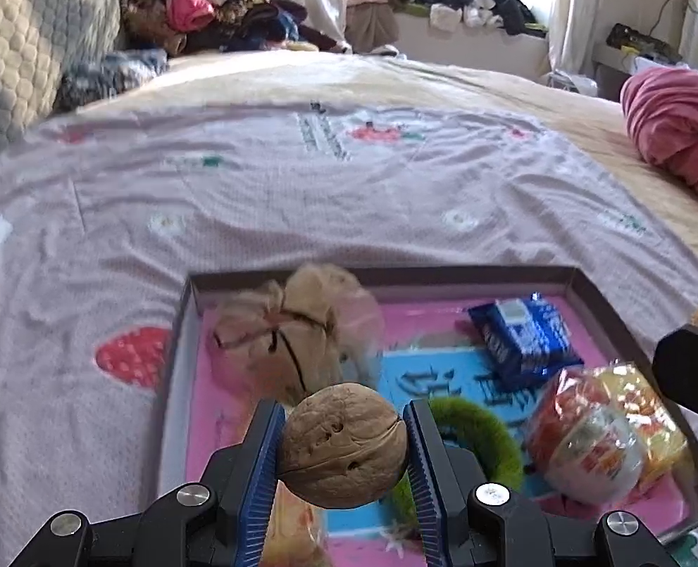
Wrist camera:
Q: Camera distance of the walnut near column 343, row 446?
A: 98 mm
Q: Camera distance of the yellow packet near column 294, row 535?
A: 155 mm
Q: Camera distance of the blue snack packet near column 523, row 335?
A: 263 mm
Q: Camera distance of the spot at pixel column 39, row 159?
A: 471 mm
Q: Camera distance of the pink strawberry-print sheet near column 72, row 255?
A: 325 mm
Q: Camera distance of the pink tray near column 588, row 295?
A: 309 mm
